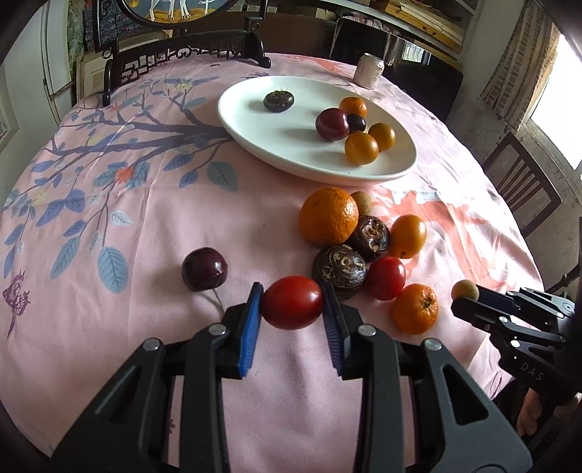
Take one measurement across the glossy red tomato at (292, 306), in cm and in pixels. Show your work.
Real span ≈ 2.8 cm
Edge pixels: (292, 275), (292, 330)
Apparent span = 330 - 275 = 55 px
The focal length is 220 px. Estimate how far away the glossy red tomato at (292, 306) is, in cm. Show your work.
Depth = focal length × real span / apparent span = 220 × 2.8 / 55 = 11.2 cm
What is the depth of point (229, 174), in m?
0.202
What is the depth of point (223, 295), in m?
0.140
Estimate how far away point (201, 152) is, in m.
0.213
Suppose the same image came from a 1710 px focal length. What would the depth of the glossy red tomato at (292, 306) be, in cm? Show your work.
Depth = focal length × real span / apparent span = 1710 × 2.8 / 55 = 87.1 cm
